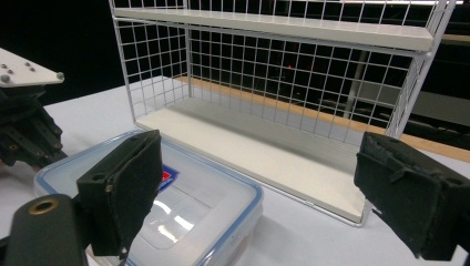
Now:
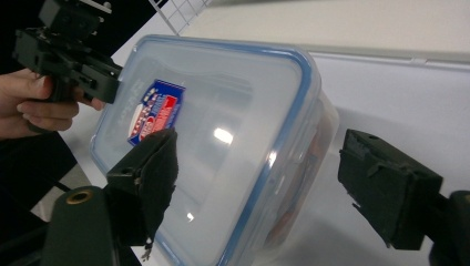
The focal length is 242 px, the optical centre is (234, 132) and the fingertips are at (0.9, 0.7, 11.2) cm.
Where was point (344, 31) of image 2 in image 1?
[270, 168]
